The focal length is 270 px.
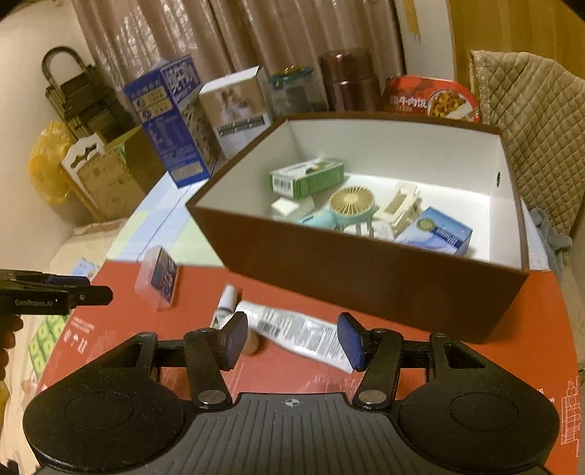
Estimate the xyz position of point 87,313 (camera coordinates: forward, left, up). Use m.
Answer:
(0.401, 0.385, -0.114)

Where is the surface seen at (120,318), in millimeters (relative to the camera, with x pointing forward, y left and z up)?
(371, 278, -106)

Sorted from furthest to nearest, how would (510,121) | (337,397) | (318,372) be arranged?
(510,121), (318,372), (337,397)

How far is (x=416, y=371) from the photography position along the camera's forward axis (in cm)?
21.1

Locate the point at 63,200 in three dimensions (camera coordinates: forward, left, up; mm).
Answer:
(1158, 1333, 311)

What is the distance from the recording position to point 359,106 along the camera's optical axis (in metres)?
0.462

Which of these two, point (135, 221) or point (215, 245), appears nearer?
point (215, 245)

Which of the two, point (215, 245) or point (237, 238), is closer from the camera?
point (237, 238)

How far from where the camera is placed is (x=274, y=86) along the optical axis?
48.2 centimetres

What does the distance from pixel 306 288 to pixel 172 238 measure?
0.299 metres

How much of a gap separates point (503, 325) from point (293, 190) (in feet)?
1.038

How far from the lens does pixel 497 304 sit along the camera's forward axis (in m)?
0.164

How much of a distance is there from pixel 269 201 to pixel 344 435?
407mm

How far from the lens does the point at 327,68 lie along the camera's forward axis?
0.427 m

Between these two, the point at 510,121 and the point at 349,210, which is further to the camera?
the point at 510,121

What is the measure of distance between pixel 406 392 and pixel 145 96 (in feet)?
2.032

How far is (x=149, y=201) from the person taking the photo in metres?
0.601

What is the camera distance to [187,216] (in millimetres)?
506

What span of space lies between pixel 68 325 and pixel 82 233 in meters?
1.239

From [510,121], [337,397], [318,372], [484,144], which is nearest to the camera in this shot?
[337,397]

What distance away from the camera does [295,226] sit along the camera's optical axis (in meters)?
0.220

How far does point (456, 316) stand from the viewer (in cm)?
20.2

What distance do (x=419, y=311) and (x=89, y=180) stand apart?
1513 mm
